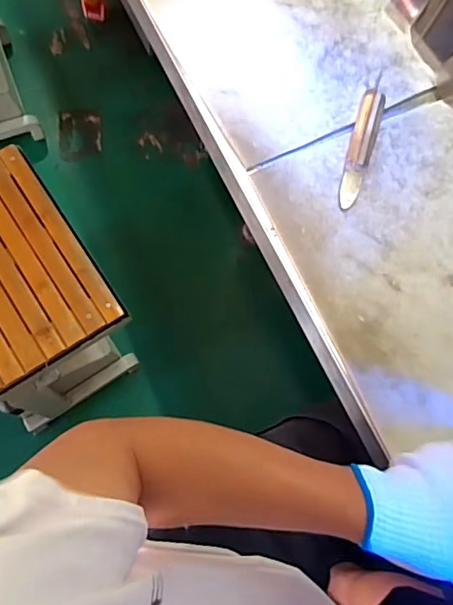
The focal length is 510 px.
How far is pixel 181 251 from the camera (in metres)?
1.298

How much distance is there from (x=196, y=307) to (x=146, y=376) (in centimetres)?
21.1

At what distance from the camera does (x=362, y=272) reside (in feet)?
1.919

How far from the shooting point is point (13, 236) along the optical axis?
0.829 metres

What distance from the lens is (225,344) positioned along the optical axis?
1296mm

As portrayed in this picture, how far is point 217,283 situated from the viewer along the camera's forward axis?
130.3 cm

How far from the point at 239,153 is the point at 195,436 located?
13.68 inches

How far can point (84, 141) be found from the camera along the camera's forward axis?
57.57 inches

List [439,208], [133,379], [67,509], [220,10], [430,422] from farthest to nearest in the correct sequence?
[133,379] > [220,10] > [439,208] > [430,422] > [67,509]

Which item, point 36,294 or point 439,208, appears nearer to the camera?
point 439,208

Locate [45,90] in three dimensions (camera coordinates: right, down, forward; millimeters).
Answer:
(-540, -632, 1483)

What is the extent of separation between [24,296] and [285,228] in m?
0.448

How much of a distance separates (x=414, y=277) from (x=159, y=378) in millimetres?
802

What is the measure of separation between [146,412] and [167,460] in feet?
2.821

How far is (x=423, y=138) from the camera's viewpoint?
645mm

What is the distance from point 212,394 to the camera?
128.9cm

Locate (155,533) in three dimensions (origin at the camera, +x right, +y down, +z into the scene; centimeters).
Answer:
(-8.0, 25.5, 57.2)

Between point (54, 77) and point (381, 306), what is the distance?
4.408ft

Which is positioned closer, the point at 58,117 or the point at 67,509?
the point at 67,509

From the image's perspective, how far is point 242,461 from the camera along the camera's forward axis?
1.409ft

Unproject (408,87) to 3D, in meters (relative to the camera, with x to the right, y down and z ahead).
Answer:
(0.230, -0.275, 0.666)

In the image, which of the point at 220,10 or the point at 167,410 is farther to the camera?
the point at 167,410

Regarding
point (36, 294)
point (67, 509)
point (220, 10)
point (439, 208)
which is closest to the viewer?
point (67, 509)
